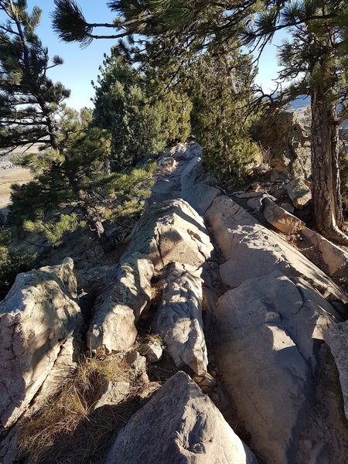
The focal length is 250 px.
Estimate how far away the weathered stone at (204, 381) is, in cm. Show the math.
Edges: (193, 379), (215, 379)
Physical span ≈ 29.0 cm
Span in pixels = 215 − 193 = 22 px
Depth = focal length × physical span ÷ span in pixels = 250 × 29.0 ÷ 22 = 329.5 cm
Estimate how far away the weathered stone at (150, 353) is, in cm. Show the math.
Edges: (140, 351), (163, 351)
Physical span ≈ 31.7 cm
Span in pixels = 163 − 140 = 23 px
Depth = focal length × physical span ÷ span in pixels = 250 × 31.7 ÷ 23 = 344.6 cm
